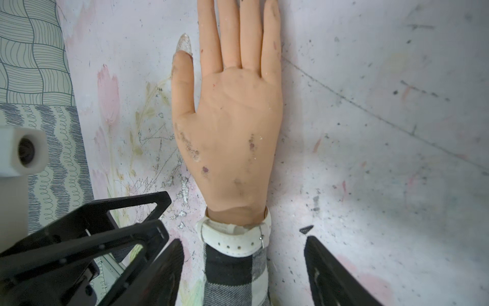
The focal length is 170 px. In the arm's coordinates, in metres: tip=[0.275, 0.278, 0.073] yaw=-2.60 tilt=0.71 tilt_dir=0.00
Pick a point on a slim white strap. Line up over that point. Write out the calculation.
Slim white strap: at (236, 241)
Where the gripper would land: (286, 207)
Offset right in the image ≈ -0.015 m
Offset up in the image ≈ -0.009 m
Image right, in the arm's axes = (cos(yaw), sin(yaw)) = (cos(-2.60), sin(-2.60)) = (-0.857, -0.516)
Image up, in the arm's axes = (-sin(yaw), cos(yaw)) = (0.516, -0.857)
Move = offset right × image right + offset up × image up = -0.015 × (-0.857, -0.516) + (-0.009) × (0.516, -0.857) = (0.008, 0.015) m
Goal = tip + move = (0.275, 0.278) + (0.008, 0.015) = (0.283, 0.293) m
Length of the move = √(0.008² + 0.015²) = 0.017 m
Lined up already (within 0.02 m)? 0.017 < 0.02, so yes
